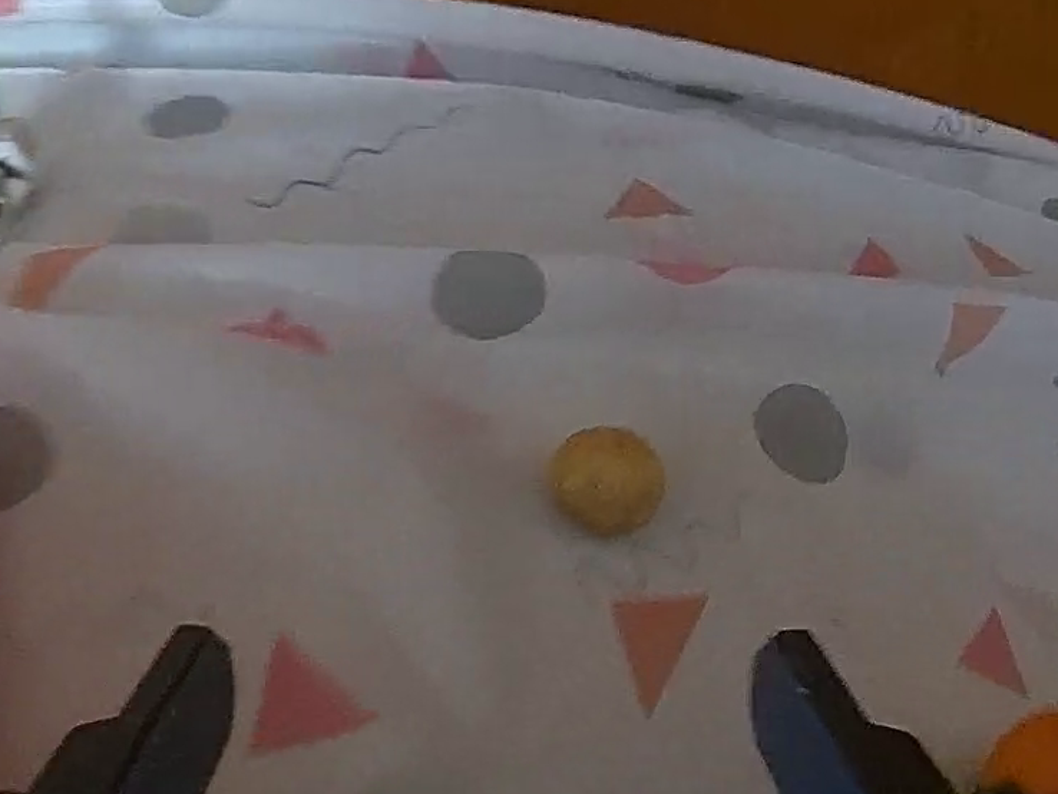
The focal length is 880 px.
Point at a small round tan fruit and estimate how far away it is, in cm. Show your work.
Position in the image: (605, 473)
Opposite edges: (567, 438), (648, 519)
Size in pixels = sqrt((648 - 567)^2 + (519 - 438)^2) = 115 px
Physical size: about 2.7 cm
Distance = focal length * physical size / size in pixels = 880 * 2.7 / 115 = 20.7 cm
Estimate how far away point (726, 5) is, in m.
0.343
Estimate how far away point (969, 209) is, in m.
0.334
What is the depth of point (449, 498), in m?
0.205
